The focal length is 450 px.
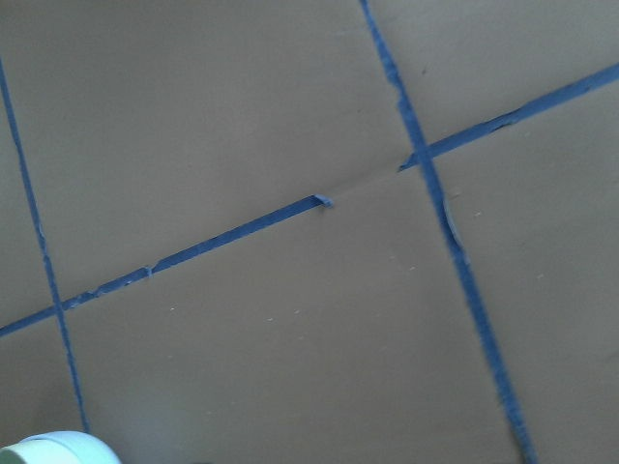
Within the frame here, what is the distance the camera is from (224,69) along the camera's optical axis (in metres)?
0.394

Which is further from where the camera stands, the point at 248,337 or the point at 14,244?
the point at 14,244

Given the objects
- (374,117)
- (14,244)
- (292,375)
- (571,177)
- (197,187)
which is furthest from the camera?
(14,244)

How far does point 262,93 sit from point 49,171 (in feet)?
0.842

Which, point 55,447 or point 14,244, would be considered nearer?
point 55,447

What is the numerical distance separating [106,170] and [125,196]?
0.117ft

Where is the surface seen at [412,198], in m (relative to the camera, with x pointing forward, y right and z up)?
(0.336, 0.076, 0.024)

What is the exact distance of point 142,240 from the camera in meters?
0.425

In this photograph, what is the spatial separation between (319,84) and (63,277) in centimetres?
32.7

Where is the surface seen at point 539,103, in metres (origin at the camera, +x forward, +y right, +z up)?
(0.306, 0.157, 0.087)

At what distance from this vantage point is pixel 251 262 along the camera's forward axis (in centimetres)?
38.3

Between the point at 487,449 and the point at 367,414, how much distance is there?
0.088m

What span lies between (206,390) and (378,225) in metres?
0.213

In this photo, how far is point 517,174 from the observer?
0.310 meters

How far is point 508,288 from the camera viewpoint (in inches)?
12.27

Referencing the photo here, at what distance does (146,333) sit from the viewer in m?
0.423

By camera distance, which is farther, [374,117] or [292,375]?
[292,375]

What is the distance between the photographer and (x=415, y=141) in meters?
0.335

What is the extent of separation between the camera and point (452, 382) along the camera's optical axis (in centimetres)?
32.3

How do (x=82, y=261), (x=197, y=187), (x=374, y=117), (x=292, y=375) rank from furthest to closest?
(x=82, y=261)
(x=197, y=187)
(x=292, y=375)
(x=374, y=117)

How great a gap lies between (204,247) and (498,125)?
0.259m

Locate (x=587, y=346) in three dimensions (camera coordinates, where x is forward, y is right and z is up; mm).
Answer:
(294, 182, -77)

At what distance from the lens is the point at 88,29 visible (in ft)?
1.486
